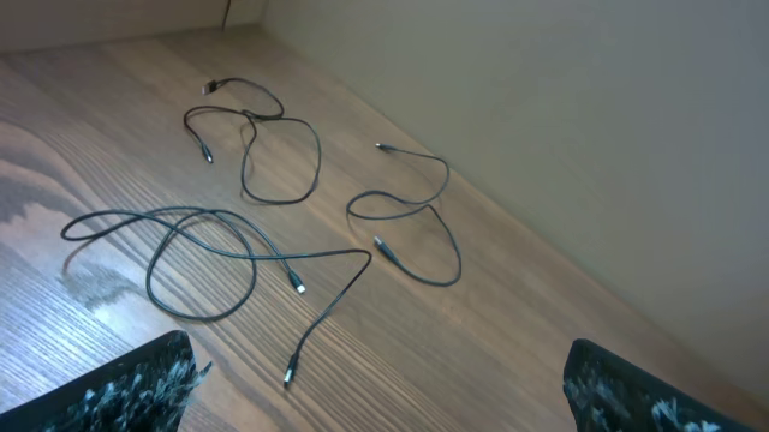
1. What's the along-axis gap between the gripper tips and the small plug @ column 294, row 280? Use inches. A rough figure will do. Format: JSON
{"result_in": 12}
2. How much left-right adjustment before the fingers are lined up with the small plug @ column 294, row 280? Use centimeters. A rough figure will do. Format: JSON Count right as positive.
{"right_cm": -11}
